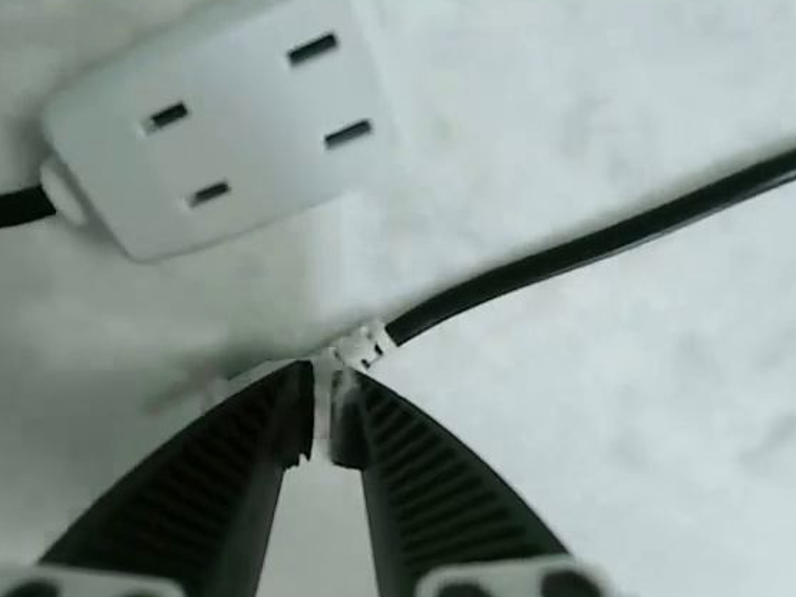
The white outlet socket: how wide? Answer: 3.3 centimetres
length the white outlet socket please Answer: 5.4 centimetres
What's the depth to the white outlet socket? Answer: 10.4 centimetres
